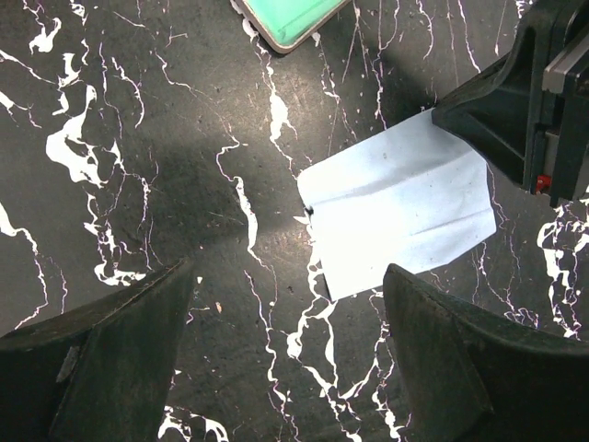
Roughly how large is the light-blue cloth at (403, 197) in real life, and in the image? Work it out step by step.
Actual size: about 13.5 cm
Endpoints: (312, 227), (486, 171)
Size in the image = sqrt((486 - 312)^2 + (227 - 171)^2) = 183 px
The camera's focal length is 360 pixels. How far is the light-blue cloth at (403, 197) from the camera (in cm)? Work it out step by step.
Distance = focal length * actual size / size in the image = 360 * 13.5 / 183 = 26.6 cm
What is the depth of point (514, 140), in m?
0.186
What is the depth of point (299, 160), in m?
0.238
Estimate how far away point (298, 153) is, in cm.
23.7
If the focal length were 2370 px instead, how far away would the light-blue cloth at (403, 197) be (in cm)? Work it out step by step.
Distance = focal length * actual size / size in the image = 2370 * 13.5 / 183 = 174.8 cm
